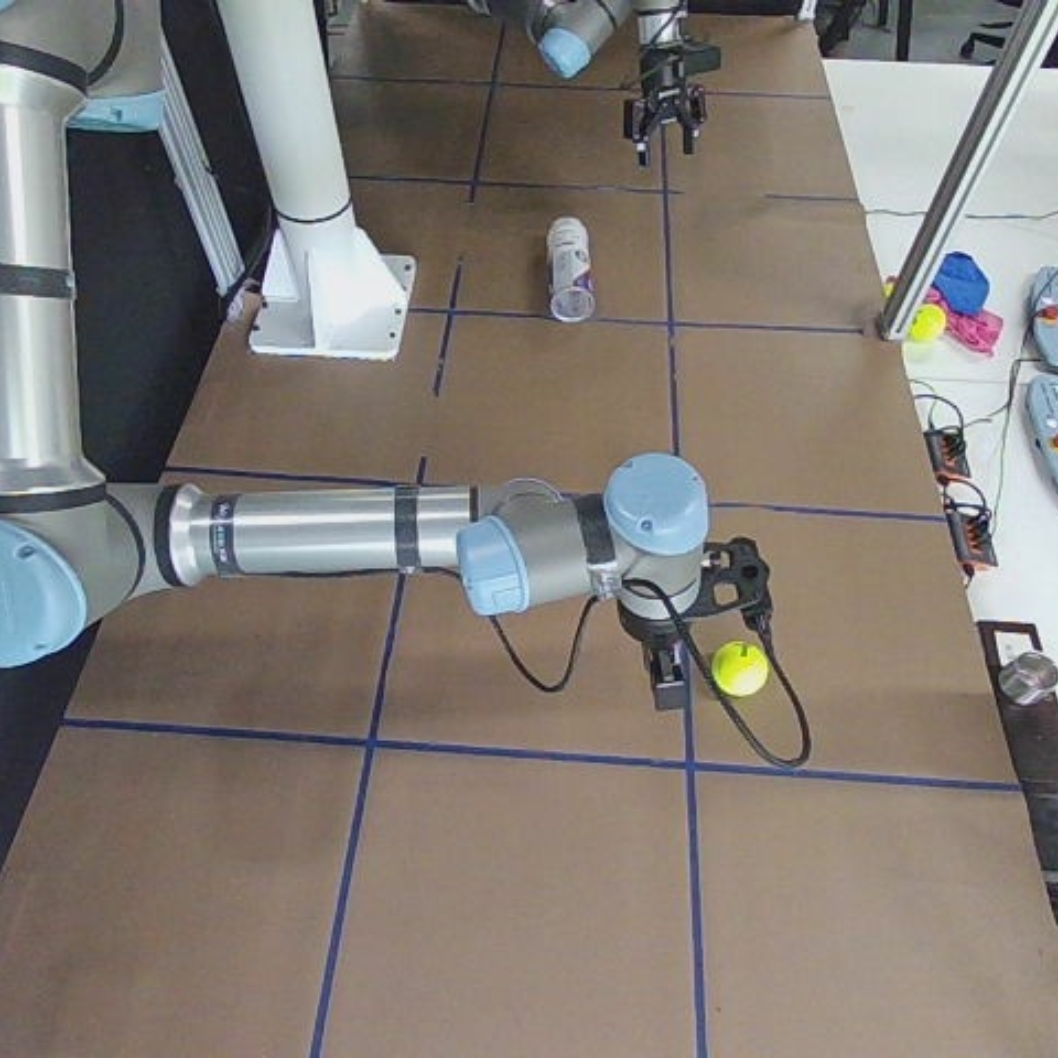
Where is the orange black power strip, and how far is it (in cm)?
(970, 527), 128.8 cm
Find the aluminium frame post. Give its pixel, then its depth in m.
(1026, 47), 1.029 m
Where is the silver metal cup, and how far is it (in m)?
(1026, 677), 1.080 m
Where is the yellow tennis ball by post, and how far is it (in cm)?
(929, 320), 154.5 cm
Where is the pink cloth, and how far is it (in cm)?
(981, 331), 157.1 cm
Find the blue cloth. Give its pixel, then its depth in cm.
(962, 283), 165.8 cm
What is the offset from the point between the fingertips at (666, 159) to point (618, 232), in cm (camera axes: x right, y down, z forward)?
-5.2, 3.1, 25.8
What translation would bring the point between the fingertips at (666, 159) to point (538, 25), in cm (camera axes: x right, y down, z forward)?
-21.4, -20.8, -2.7
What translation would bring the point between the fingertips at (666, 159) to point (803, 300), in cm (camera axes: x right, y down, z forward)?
27.7, 19.7, 14.3
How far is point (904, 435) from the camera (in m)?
1.310
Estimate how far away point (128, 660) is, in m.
1.086
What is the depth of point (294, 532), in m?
0.725
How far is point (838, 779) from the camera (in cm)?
99.9
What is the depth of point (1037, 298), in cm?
162.2
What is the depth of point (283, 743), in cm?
102.1
